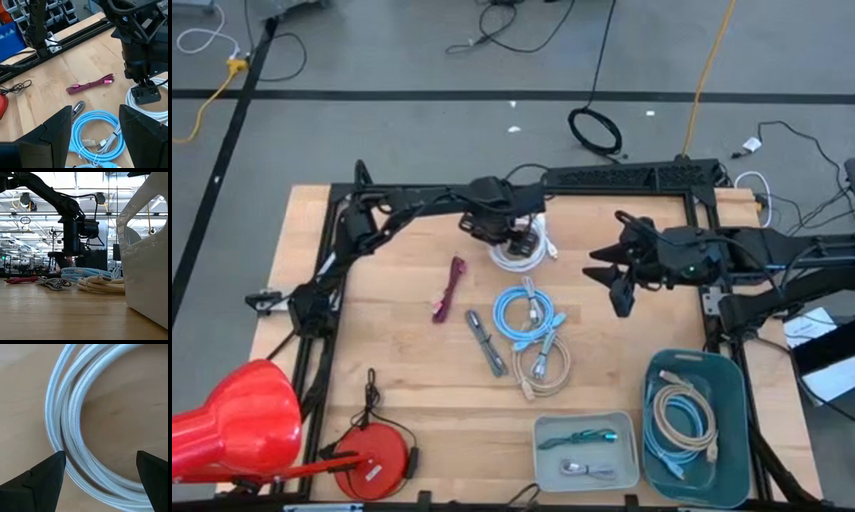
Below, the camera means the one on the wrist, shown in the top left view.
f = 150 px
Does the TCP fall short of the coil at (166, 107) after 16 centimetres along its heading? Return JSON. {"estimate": true}
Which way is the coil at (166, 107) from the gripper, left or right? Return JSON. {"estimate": "right"}
